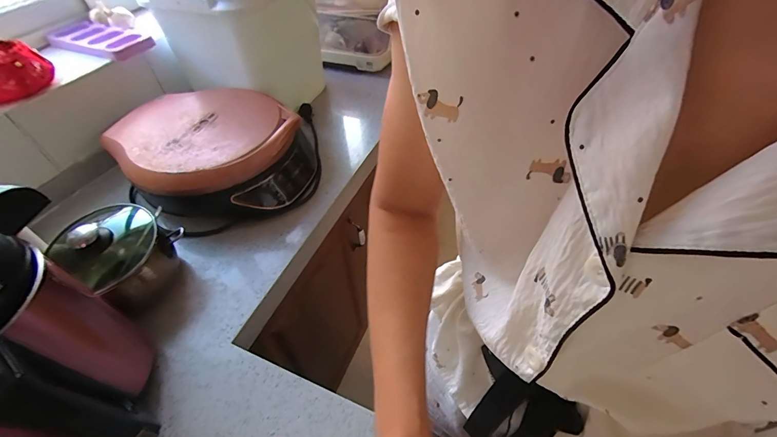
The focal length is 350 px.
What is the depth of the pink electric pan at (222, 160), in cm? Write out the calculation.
Edge pixels: (109, 152), (317, 154)
True size ≈ 43.9 cm
Apparent size = √((317 − 109)² + (154 − 152)²) = 208 px
Depth = focal length × true size ÷ apparent size = 350 × 43.9 ÷ 208 = 73.9 cm
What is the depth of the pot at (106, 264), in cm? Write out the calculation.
Edge pixels: (77, 219), (168, 287)
True size ≈ 18.5 cm
Apparent size = √((168 − 77)² + (287 − 219)²) = 114 px
Depth = focal length × true size ÷ apparent size = 350 × 18.5 ÷ 114 = 56.8 cm
